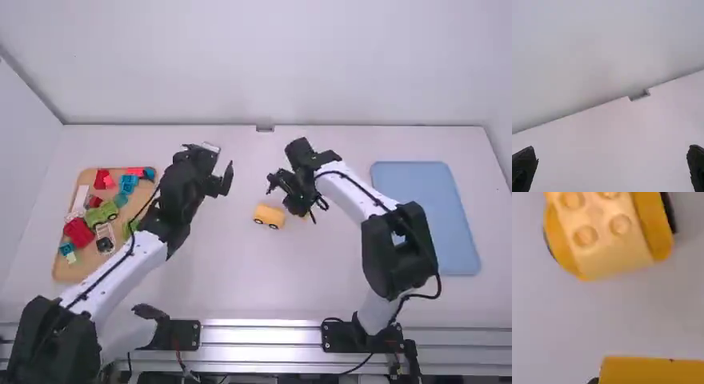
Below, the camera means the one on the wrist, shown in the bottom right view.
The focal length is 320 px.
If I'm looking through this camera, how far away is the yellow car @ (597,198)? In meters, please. The yellow car @ (597,198) sits about 0.133m away.
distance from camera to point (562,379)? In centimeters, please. About 21.1cm from the camera.
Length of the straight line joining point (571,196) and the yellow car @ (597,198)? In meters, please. Straight line: 0.011m.
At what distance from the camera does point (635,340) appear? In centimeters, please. It's 19.4cm away.
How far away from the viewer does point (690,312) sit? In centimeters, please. Roughly 18.2cm from the viewpoint.
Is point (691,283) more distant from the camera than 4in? Yes
